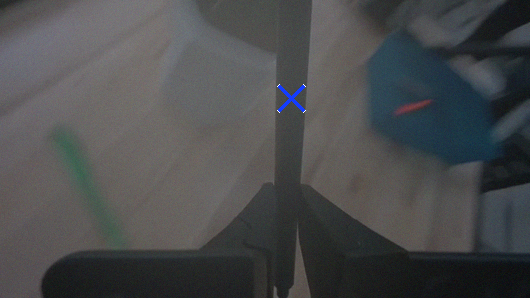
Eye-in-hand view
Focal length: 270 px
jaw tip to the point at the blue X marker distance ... 42mm
